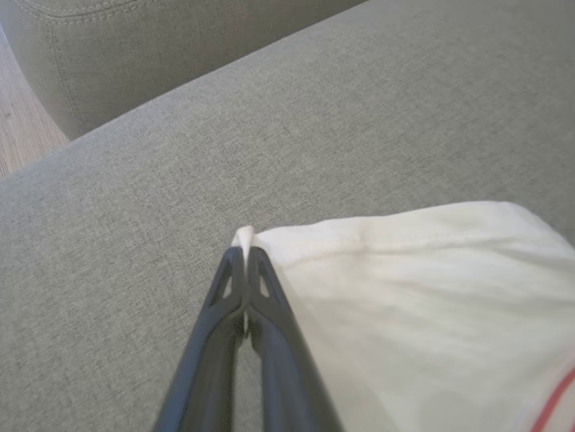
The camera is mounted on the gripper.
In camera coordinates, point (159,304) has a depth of 12 cm.
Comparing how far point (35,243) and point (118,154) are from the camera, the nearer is point (35,243).
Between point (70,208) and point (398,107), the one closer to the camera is point (70,208).
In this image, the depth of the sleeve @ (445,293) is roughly 13 cm.
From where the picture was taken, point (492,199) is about 14 cm away.
